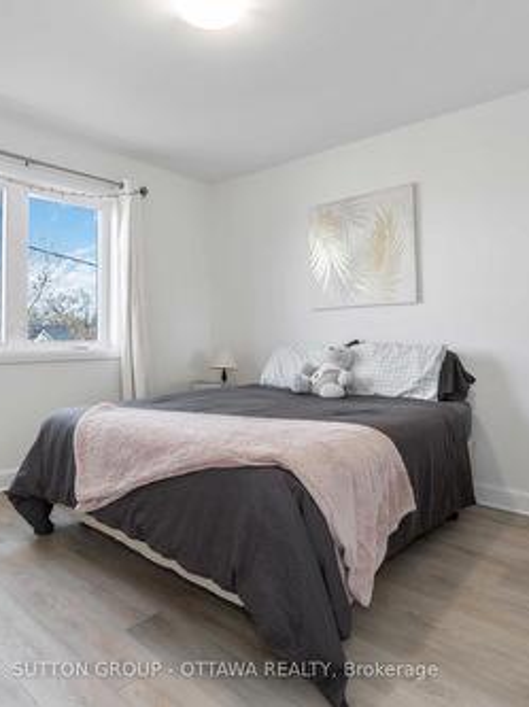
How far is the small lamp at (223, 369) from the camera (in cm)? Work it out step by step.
Edge pixels: (213, 354), (229, 379)
Physical span ~ 24.8 cm
Apparent span = sqrt((229 - 213)**2 + (379 - 354)**2) = 30 px
Focal length ~ 470 px
Depth = focal length * physical span / apparent span = 470 * 24.8 / 30 = 388.5 cm
